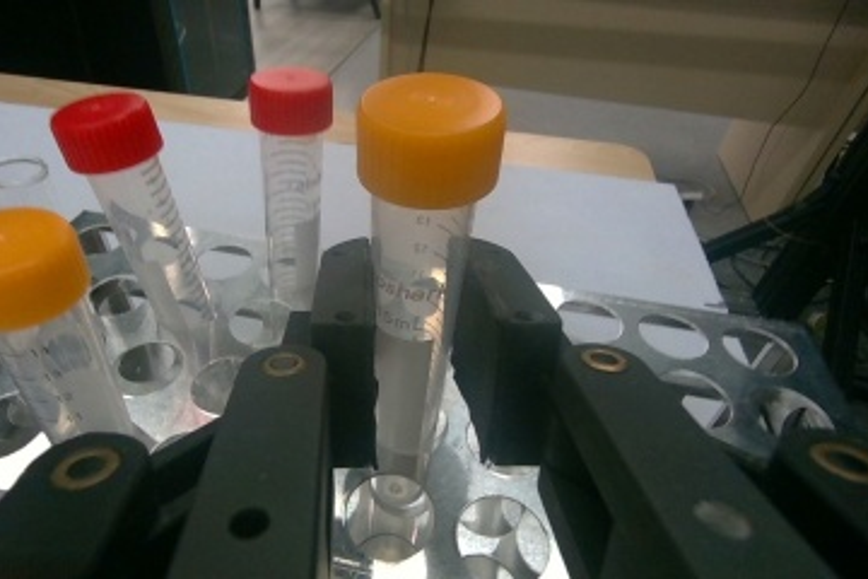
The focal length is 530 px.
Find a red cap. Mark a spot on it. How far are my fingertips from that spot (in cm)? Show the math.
Where the fingertips would meet: pixel (417, 319), depth ≈ 11.2 cm
Red cap: pixel (288, 90), depth ≈ 12.5 cm
Ahead = object depth - fingertip depth = 12.5 - 11.2 = 1.3 cm
Right of the fingertips ≈ -3.0 cm
Down from the fingertips ≈ -5.4 cm
Total distance = sqrt(ahead^2 + right^2 + down^2) = sqrt(1.3^2 + (-3.0)^2 + (-5.4)^2) = 6.3 cm
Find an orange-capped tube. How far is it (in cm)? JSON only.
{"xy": [8, 271], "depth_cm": 7.9}
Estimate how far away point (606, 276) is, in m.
0.287
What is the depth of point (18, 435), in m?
0.122
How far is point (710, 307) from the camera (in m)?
0.270
